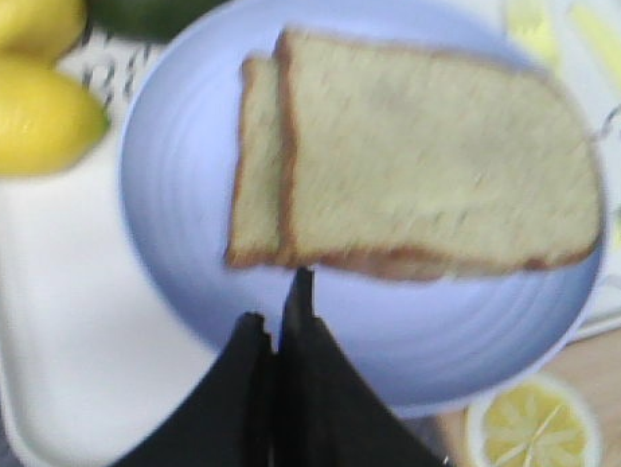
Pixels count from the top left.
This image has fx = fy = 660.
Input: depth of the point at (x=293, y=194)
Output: about 248 mm
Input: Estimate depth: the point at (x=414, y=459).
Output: about 73 mm
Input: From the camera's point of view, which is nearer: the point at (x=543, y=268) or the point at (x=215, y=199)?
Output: the point at (x=543, y=268)
